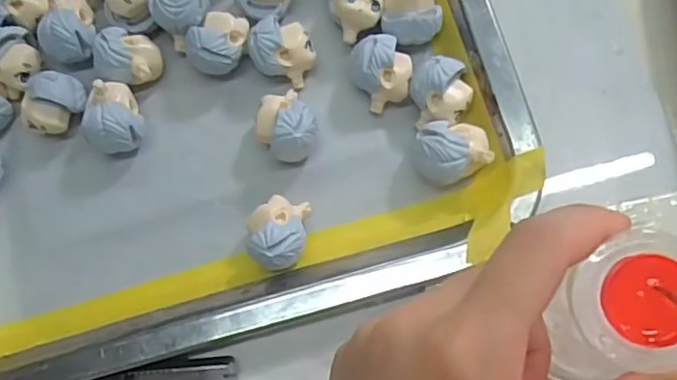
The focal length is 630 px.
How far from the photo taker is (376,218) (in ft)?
0.845

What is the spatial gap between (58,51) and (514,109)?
19.1cm

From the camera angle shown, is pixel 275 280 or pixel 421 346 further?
pixel 275 280

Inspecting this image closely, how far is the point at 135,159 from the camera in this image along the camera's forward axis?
0.267 meters

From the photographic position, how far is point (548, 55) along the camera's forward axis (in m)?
0.266

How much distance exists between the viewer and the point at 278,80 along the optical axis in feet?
0.864

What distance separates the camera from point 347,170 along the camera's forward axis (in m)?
0.260

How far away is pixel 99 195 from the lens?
0.878 feet

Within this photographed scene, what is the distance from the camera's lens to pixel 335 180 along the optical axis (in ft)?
0.850

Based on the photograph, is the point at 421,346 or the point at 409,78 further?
the point at 409,78

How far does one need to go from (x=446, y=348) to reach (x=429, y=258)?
8.1 cm

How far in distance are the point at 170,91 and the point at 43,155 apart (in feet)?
0.208

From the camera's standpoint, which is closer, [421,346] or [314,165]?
[421,346]

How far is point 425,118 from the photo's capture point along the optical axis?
253mm

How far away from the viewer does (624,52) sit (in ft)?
0.868

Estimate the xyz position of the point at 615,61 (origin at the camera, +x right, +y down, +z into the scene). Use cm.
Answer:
(11.5, -5.4, 26.4)

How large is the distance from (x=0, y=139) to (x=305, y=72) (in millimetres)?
142

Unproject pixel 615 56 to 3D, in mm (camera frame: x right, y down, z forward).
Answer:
(115, -56, 264)

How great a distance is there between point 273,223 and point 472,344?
0.103 metres

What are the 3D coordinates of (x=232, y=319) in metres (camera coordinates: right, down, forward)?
(-0.040, 0.049, 0.235)

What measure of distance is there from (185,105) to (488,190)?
131 mm
